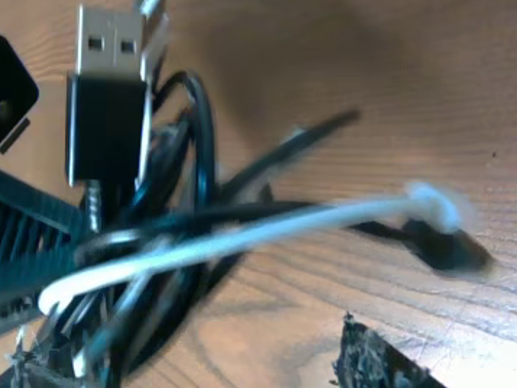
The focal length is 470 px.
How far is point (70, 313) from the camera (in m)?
0.144
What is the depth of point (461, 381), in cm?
20.2
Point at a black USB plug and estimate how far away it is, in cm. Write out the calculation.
Location: (106, 83)
Edge pixels: (68, 95), (148, 95)
Apparent size = 148 - 68 = 80 px
Actual size ≈ 2.2 cm
Depth = focal length × actual size / apparent size = 470 × 2.2 / 80 = 12.9 cm
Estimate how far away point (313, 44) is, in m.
0.268
